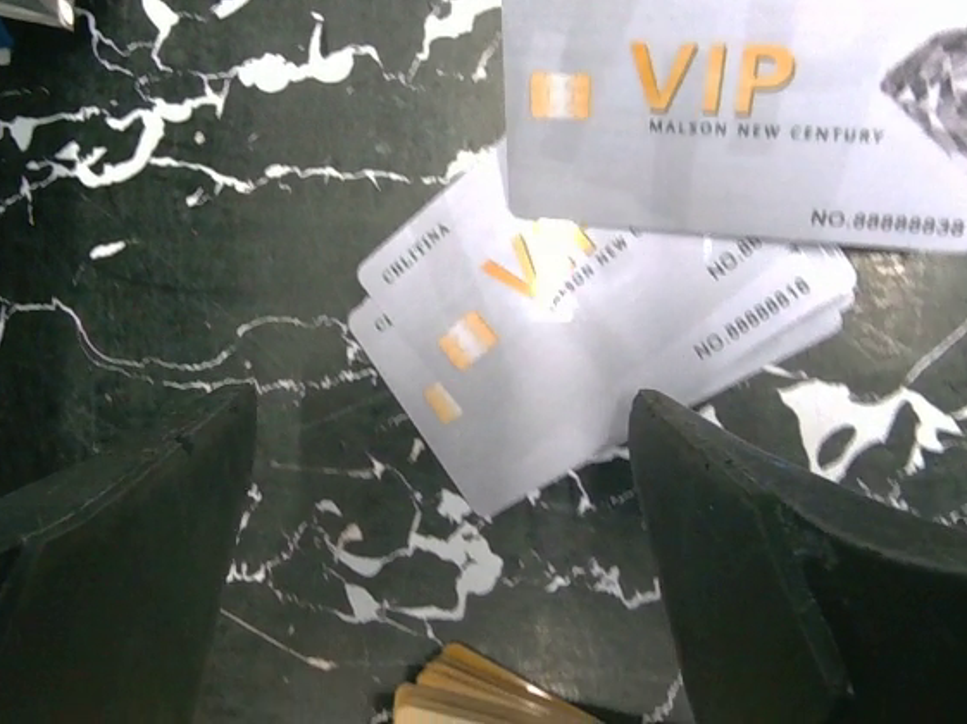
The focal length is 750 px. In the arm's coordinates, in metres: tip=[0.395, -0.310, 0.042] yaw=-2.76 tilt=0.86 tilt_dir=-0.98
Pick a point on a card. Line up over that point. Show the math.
Card: pixel (852, 38)
Going straight down, the gripper lands at: (452, 396)
Gap right in the picture ≈ 0.072 m
Gap up in the picture ≈ 0.064 m
Picture right, in the arm's axes = (cos(yaw), sin(yaw)) = (cos(-2.76), sin(-2.76)) = (-0.928, -0.372)
Picture up, in the arm's axes = (-sin(yaw), cos(yaw)) = (0.372, -0.928)
Move = gap right * picture right + gap up * picture up = 0.072 * (-0.928, -0.372) + 0.064 * (0.372, -0.928) = (-0.043, -0.086) m
Target = tip + move = (0.395, -0.310) + (-0.043, -0.086) = (0.352, -0.396) m
Distance to move = sqrt((-0.043)^2 + (-0.086)^2) = 0.096 m
Already lined up (within 0.02 m)? 0.096 >= 0.02, so no
